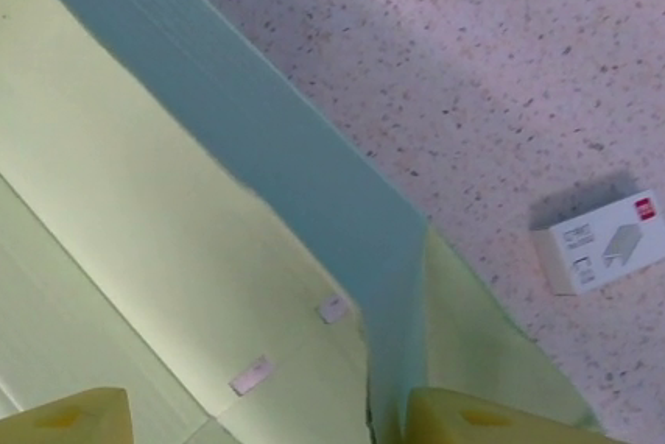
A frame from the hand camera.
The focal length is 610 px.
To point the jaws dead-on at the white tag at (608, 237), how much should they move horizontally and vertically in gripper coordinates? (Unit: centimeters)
14 right, 6 down

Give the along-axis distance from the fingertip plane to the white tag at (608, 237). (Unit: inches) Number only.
6

